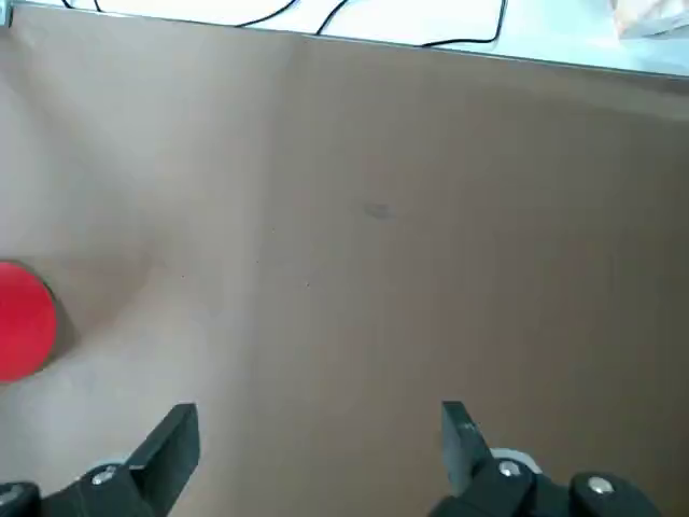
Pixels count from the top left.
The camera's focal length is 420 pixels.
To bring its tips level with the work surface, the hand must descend 19.3 inches.
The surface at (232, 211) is 0.0 inches above the work surface.
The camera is 25.4 inches above the work surface.
